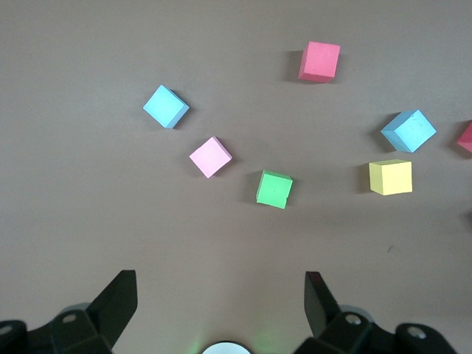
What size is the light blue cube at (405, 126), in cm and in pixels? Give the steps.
True size ≈ 7.7 cm
Endpoints: (396, 116), (421, 145)
Size in pixels = √((421 − 396)² + (145 − 116)²) = 38 px
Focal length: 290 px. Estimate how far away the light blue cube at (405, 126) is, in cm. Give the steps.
Distance from the camera = focal length × true size ÷ size in pixels = 290 × 7.7 ÷ 38 = 58.8 cm
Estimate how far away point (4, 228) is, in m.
0.674
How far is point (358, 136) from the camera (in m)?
0.626
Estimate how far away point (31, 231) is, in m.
0.674
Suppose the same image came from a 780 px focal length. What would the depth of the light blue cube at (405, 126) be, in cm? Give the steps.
Distance from the camera = focal length × true size ÷ size in pixels = 780 × 7.7 ÷ 38 = 158.1 cm
